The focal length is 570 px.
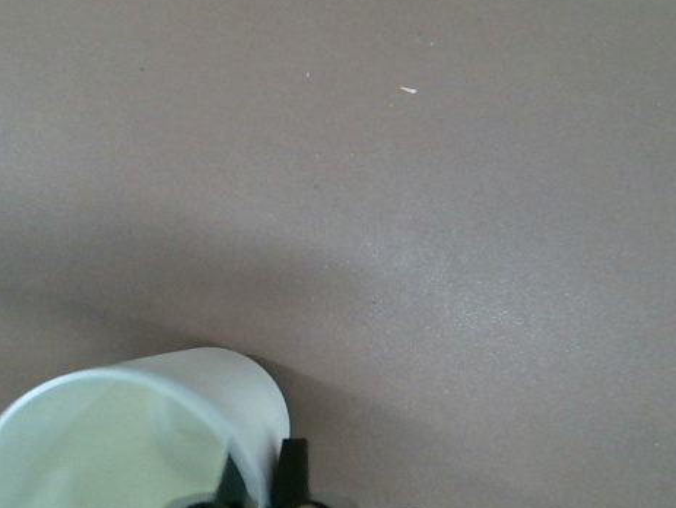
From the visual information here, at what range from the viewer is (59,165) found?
0.215 metres

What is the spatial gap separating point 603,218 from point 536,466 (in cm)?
9.8

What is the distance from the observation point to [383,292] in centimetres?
21.7

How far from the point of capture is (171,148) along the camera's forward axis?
217mm

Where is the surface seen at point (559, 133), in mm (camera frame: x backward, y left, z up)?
(-223, -85, 47)

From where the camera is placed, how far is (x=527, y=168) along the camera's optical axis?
22.2 cm

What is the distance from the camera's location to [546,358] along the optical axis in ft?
0.715

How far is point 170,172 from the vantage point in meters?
0.217

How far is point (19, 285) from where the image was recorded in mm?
212

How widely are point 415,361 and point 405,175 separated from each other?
7.1 cm

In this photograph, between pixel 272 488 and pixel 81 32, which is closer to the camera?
pixel 272 488

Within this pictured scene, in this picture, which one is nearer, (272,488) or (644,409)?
(272,488)

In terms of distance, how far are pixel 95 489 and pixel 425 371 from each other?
0.397 ft

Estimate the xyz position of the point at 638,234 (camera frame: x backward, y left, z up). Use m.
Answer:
(-0.222, -0.115, 0.008)

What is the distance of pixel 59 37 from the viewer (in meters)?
0.218

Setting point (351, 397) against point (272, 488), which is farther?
point (351, 397)

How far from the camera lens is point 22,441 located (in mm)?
143

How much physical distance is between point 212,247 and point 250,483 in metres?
0.104

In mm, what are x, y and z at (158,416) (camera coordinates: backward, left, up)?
(-203, 66, -60)

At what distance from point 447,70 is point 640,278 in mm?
109

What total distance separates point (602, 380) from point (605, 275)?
1.57 inches
